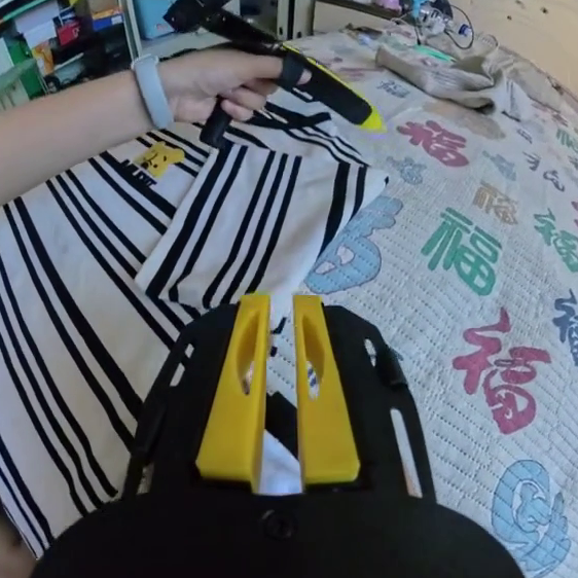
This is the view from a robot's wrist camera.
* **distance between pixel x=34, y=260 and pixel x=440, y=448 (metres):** 0.416
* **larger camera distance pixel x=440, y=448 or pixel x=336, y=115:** pixel x=336, y=115
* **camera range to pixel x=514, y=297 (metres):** 0.244
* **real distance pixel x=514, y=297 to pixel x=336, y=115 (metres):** 0.337
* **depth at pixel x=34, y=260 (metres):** 0.236
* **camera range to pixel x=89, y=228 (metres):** 0.259
